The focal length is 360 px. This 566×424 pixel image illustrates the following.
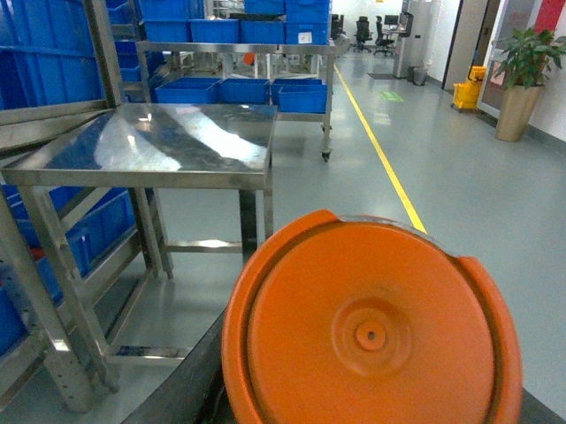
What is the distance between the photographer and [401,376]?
0.218ft

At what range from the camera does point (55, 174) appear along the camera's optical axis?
0.740 meters

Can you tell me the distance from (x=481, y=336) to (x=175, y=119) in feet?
3.758

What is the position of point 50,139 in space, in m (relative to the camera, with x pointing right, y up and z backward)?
(-0.614, 0.210, -0.908)

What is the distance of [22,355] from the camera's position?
2.839ft

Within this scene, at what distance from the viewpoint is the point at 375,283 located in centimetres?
6.8

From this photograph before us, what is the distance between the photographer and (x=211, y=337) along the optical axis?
0.242 feet

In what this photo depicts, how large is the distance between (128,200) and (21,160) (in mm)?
773

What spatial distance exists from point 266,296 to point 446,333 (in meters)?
0.035

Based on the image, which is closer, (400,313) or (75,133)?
(400,313)

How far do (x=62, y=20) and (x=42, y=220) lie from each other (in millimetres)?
642

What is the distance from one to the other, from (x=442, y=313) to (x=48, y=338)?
1080 mm

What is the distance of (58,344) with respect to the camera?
0.925 meters

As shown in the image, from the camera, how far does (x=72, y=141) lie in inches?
35.11

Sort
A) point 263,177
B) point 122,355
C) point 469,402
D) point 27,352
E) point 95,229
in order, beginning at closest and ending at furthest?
point 469,402, point 263,177, point 27,352, point 122,355, point 95,229

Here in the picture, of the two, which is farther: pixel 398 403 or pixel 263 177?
pixel 263 177

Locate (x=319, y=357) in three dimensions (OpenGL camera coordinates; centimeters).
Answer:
(0.6, -2.6, -6.7)

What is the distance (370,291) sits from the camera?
0.068 m

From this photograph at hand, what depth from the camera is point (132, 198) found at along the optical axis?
141.2 cm

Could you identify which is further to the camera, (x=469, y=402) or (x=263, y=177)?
(x=263, y=177)

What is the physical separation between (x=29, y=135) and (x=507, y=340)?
40.33 inches

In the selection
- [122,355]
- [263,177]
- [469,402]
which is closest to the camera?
[469,402]

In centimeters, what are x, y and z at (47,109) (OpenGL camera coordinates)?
(-64.6, 29.6, -94.2)
